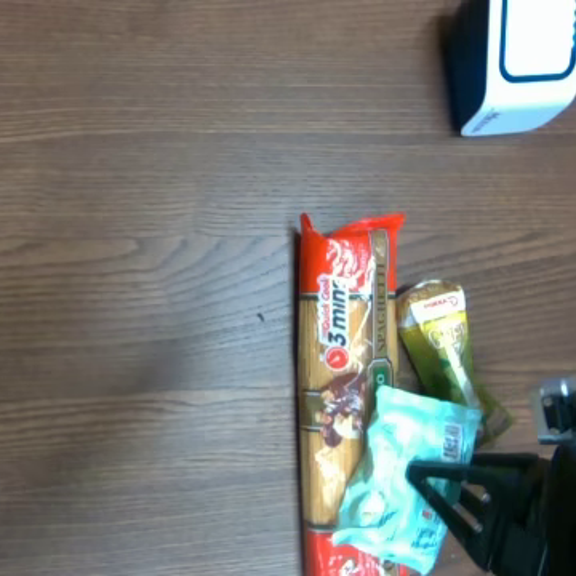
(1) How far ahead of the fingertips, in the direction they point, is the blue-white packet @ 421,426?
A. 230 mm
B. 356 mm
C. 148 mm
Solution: A.
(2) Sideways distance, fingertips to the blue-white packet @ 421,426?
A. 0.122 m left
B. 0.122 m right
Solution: B.
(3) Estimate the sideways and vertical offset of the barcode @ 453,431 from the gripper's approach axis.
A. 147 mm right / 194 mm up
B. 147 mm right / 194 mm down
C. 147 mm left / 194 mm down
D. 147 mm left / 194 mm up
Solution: B.
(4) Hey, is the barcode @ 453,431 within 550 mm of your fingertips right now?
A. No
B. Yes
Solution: B.
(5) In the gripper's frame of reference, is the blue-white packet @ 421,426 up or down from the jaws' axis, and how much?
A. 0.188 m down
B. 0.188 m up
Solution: A.
